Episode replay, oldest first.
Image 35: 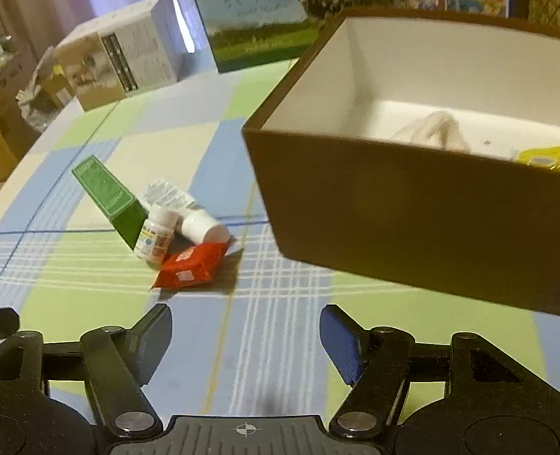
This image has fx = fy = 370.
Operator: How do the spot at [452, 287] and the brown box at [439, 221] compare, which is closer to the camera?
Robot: It looks like the brown box at [439, 221] is nearer.
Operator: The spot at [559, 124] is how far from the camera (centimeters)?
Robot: 33.1 centimetres from the camera.
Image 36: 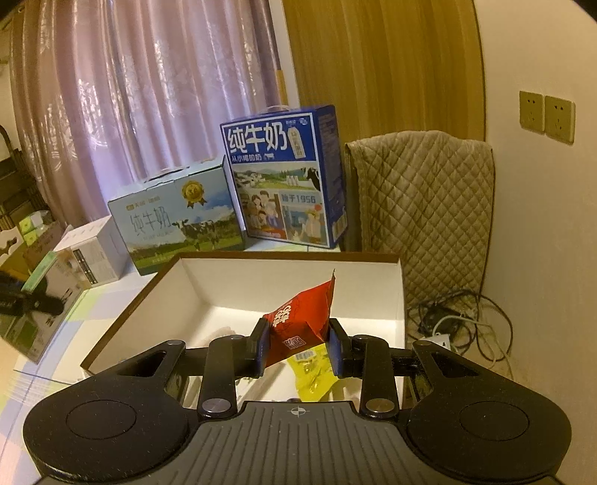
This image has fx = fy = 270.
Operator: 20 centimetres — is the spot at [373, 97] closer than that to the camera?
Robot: No
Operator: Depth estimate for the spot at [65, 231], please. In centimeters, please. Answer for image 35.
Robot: The spot at [65, 231] sits about 37.5 centimetres away.
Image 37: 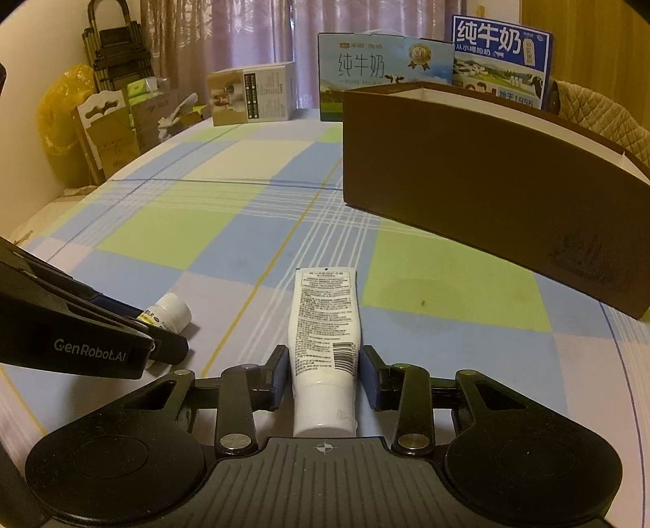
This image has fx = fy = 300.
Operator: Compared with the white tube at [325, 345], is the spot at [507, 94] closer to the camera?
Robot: No
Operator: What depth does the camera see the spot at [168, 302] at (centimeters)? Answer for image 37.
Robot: Roughly 17.5 centimetres from the viewpoint.
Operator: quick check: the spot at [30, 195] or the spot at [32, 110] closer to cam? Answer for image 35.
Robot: The spot at [30, 195] is closer.
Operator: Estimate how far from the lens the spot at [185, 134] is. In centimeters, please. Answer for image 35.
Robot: Depth: 45.5 centimetres.
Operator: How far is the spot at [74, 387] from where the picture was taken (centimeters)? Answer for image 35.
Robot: The camera is 22.7 centimetres from the spot at [74, 387].
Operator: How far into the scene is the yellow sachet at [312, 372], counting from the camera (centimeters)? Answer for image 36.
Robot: The camera is 32.0 centimetres from the yellow sachet at [312, 372].
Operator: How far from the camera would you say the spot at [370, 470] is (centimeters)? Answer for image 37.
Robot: 5.0 centimetres from the camera.
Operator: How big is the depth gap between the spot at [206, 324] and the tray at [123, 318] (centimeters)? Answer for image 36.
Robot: Around 13.2 centimetres deeper.
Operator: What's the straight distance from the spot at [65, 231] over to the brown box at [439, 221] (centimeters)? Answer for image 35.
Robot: ~37.1 centimetres
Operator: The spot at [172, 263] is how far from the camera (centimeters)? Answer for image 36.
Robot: Maybe 41.5 centimetres.
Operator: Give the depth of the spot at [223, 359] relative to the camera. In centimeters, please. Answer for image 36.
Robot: 8.1 centimetres from the camera.
